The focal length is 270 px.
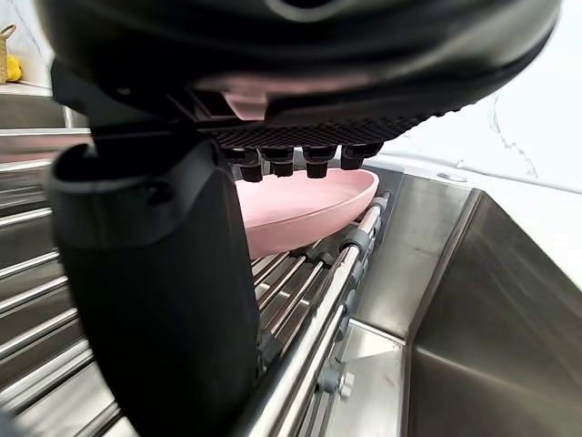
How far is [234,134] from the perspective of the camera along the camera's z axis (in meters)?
0.06

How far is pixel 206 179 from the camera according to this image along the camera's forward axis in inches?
2.04

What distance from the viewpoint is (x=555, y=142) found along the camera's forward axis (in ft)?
1.15

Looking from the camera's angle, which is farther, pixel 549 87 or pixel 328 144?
pixel 549 87

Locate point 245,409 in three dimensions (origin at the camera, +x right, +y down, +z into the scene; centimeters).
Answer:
(-1.2, 4.2, 6.2)

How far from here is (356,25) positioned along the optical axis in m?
0.04

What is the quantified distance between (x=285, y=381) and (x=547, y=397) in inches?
4.72

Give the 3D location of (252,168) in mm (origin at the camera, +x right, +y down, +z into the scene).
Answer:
(-26, -31, 161)

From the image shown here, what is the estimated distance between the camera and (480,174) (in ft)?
1.28

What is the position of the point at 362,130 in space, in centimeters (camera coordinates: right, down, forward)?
(1.6, -2.3, 6.9)

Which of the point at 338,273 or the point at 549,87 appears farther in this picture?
the point at 549,87

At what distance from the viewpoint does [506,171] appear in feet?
1.24

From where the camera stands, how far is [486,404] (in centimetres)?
16.0

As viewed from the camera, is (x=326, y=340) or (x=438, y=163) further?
(x=438, y=163)

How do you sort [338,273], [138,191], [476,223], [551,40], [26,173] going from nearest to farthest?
[138,191]
[338,273]
[26,173]
[476,223]
[551,40]

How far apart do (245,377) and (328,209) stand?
10.5 cm

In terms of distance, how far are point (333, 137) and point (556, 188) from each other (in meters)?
0.44

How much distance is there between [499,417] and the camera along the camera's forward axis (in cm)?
14.2

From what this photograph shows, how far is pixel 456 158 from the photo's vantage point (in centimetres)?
39.6

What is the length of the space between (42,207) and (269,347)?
237 mm

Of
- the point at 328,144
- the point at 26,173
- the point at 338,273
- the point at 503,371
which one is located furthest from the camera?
the point at 26,173

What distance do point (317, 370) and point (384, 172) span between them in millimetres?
243
